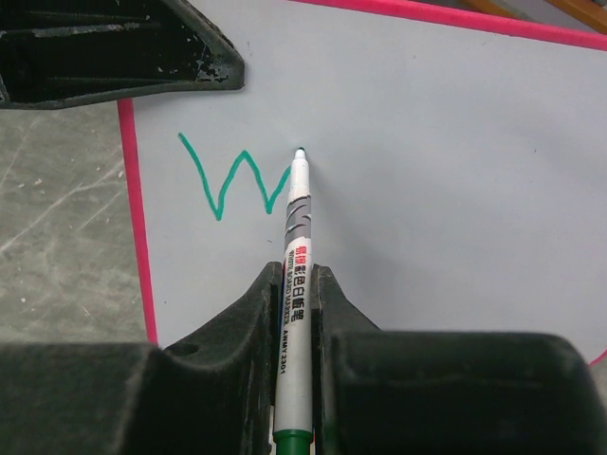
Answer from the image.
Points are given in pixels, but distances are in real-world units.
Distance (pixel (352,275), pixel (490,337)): 0.23 m.
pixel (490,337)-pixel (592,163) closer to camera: Pixel (490,337).
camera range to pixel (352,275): 0.26 m.
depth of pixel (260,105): 0.18 m.
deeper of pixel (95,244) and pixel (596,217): Pixel (95,244).
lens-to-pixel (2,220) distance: 0.35 m.
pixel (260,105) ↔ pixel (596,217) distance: 0.24 m.
